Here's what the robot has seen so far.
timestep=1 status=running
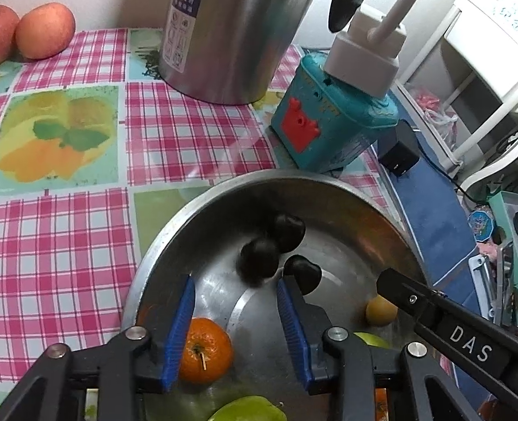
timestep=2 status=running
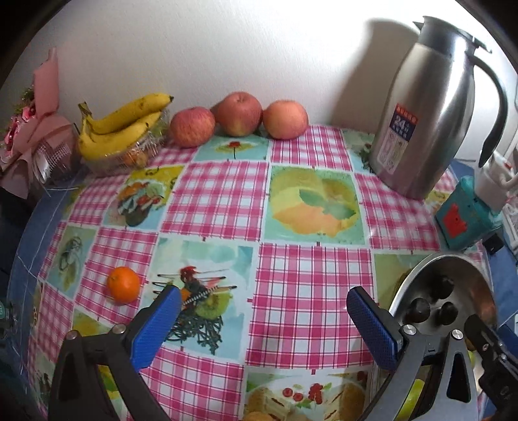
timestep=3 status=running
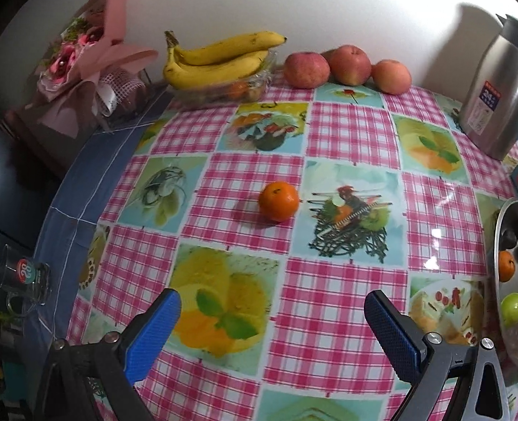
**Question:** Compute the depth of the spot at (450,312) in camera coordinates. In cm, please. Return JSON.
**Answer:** {"answer_cm": 14.2}

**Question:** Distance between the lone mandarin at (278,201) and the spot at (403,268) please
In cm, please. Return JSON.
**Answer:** {"answer_cm": 14.1}

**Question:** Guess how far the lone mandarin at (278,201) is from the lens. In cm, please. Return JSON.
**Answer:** {"answer_cm": 20.6}

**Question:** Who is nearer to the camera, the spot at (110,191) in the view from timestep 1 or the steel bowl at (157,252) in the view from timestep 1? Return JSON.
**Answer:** {"answer": "steel bowl at (157,252) in the view from timestep 1"}

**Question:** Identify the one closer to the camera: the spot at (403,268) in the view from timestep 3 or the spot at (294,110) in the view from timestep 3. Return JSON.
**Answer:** {"answer": "spot at (403,268) in the view from timestep 3"}

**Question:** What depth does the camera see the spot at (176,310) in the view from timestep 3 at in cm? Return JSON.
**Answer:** {"answer_cm": 9.8}

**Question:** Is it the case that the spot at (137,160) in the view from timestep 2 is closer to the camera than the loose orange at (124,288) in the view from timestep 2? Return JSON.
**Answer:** {"answer": false}

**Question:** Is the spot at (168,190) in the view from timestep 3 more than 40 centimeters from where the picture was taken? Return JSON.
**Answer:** {"answer": false}

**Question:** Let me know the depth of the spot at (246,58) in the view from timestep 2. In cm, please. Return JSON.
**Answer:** {"answer_cm": 24.0}

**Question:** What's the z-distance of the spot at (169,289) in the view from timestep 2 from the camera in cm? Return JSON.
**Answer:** {"answer_cm": 9.5}

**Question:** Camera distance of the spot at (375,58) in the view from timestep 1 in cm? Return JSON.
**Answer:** {"answer_cm": 14.7}

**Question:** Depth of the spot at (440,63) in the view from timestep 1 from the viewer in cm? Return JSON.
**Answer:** {"answer_cm": 49.6}

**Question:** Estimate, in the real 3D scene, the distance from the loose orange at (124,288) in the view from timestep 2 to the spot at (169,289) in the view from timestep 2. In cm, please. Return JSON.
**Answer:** {"answer_cm": 11.3}

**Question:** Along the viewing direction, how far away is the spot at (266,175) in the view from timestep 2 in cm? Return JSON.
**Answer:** {"answer_cm": 25.7}

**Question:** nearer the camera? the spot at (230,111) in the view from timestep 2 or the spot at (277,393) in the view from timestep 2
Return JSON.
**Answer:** {"answer": "spot at (277,393) in the view from timestep 2"}

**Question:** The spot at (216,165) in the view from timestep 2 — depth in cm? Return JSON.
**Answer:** {"answer_cm": 27.5}

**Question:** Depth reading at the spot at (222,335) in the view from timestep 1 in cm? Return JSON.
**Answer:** {"answer_cm": 13.1}

